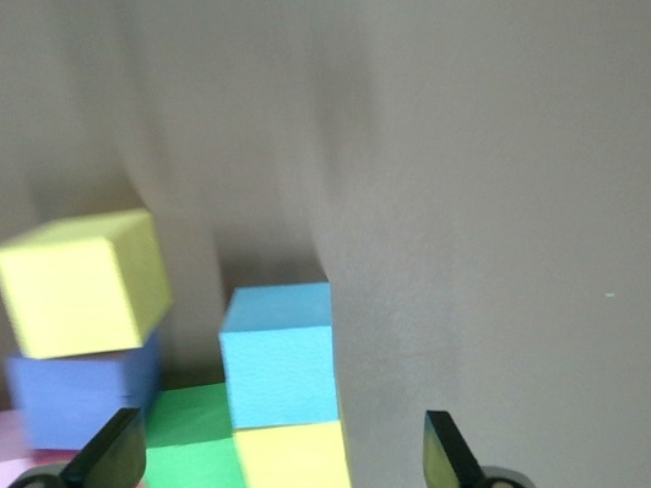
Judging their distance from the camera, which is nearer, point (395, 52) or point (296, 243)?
point (395, 52)

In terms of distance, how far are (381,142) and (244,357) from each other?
142mm

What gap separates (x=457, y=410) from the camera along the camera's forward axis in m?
0.327

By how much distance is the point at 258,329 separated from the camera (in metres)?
0.229

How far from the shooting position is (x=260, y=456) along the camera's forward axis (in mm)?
248

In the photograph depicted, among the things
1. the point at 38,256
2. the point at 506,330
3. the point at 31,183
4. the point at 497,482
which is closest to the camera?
the point at 497,482

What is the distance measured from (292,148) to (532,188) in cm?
14.4

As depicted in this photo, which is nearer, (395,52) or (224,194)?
(395,52)

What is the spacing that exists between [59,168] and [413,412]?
277 mm

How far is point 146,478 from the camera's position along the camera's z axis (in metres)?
0.259

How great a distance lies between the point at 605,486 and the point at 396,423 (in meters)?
0.166

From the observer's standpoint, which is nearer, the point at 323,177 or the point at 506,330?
the point at 323,177

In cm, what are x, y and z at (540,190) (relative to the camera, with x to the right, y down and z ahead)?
(12.7, -3.2, 28.5)

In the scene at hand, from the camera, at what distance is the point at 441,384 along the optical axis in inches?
12.64

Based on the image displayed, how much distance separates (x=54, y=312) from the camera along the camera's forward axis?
235 millimetres

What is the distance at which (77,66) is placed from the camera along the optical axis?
26.2 centimetres

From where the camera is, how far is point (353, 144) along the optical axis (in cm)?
27.6

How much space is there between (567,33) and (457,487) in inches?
9.74

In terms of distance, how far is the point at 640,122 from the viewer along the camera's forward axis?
0.275 m

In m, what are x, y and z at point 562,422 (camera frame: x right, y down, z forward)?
(0.166, 0.125, 0.331)

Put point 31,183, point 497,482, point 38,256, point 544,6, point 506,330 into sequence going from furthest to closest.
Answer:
point 506,330, point 31,183, point 544,6, point 38,256, point 497,482

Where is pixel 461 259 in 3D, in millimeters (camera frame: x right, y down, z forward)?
(84, 10, 296)

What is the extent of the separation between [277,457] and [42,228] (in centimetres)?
19.8
